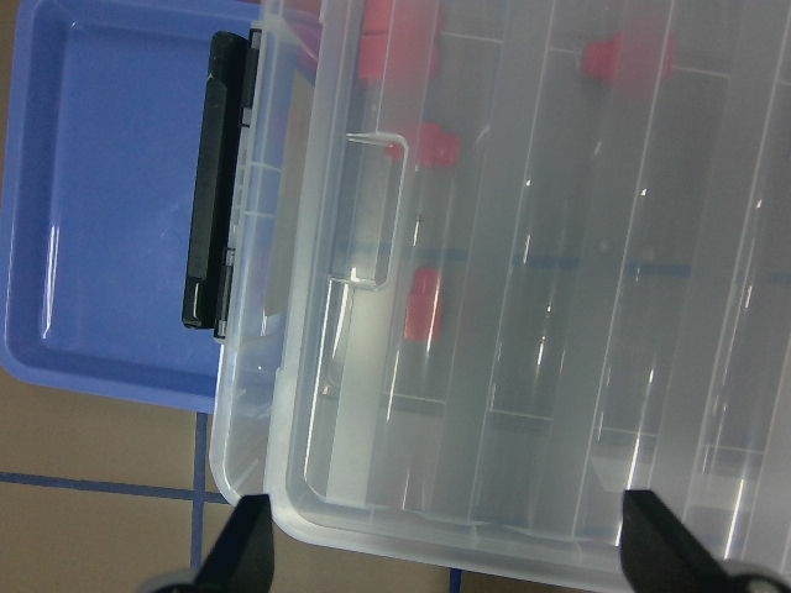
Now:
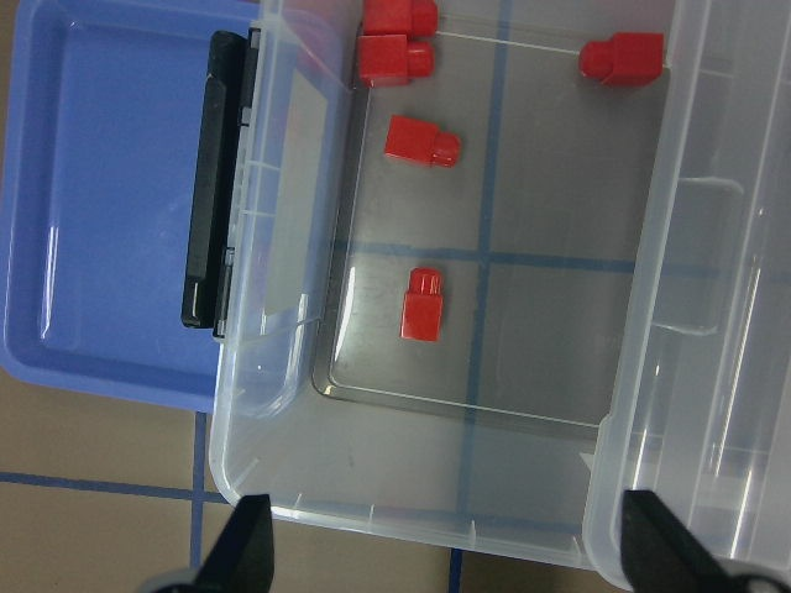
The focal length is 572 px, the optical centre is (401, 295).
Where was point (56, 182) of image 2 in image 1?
[56, 182]
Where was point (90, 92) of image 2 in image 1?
[91, 92]
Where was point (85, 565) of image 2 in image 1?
[86, 565]
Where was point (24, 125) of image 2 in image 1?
[24, 125]
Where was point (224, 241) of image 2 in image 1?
[224, 242]
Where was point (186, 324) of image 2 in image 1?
[186, 324]
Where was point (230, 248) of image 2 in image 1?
[231, 249]
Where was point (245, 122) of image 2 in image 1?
[245, 123]
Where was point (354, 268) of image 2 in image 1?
[355, 269]
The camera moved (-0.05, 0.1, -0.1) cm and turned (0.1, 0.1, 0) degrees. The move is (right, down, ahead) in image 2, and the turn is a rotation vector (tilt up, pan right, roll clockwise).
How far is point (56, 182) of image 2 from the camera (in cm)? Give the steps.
Match in image 1: (56, 182)
Lens distortion: small
Without the rotation = (56, 182) rotated by (-0.1, -0.1, 0) degrees = (55, 183)
Parallax in x = 55 - 56 = -1 px, too small to triangulate
Estimated depth ≈ 49.3 cm
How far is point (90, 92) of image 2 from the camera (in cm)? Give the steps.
Match in image 1: (91, 92)
Lens distortion: small
Without the rotation = (91, 92) rotated by (-0.1, -0.1, 0) degrees = (90, 93)
Parallax in y = 93 - 92 = 1 px, too small to triangulate
Estimated depth ≈ 48.3 cm
